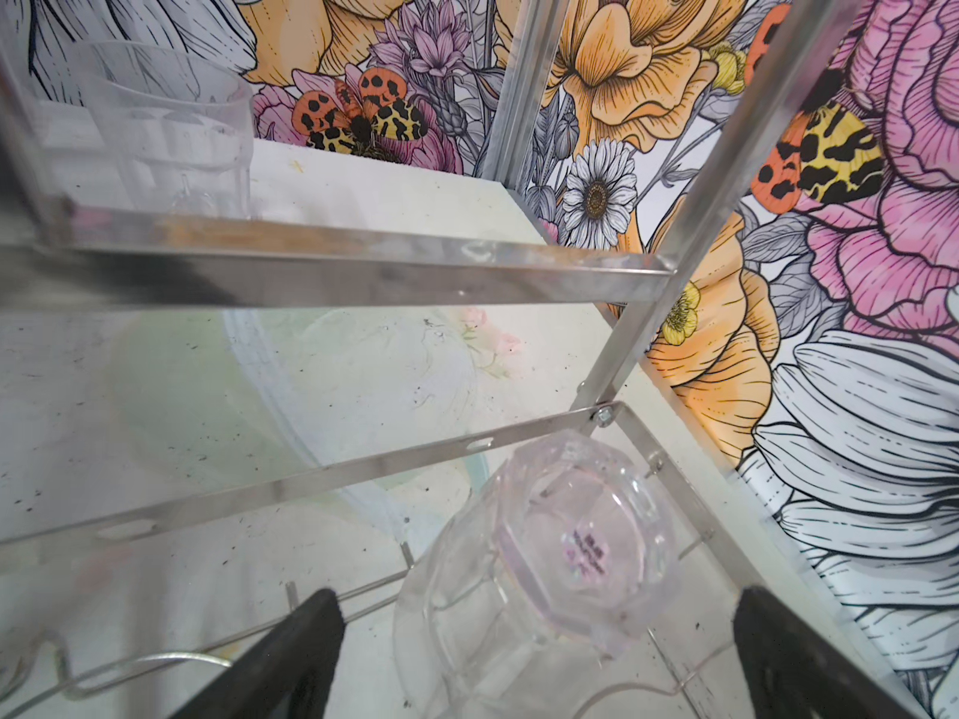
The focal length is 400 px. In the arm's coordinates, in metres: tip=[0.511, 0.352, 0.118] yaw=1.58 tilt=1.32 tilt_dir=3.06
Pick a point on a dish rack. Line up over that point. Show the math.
Dish rack: pixel (65, 256)
Spot straight below the gripper: (535, 611)
Error right in the picture ≈ -0.091 m
Error up in the picture ≈ 0.022 m
Picture right, in the arm's axes = (cos(yaw), sin(yaw)) = (cos(1.58), sin(1.58)) = (-0.009, 1.000)
Picture up, in the arm's axes = (-sin(yaw), cos(yaw)) = (-1.000, -0.009)
Move = error right × picture right + error up × picture up = -0.091 × (-0.009, 1.000) + 0.022 × (-1.000, -0.009) = (-0.021, -0.091) m
Target = tip + move = (0.511, 0.352) + (-0.021, -0.091) = (0.490, 0.261) m
Distance to move = √((-0.021)² + (-0.091)²) = 0.093 m
Already lined up (within 0.02 m)? 0.093 ≥ 0.02, so no
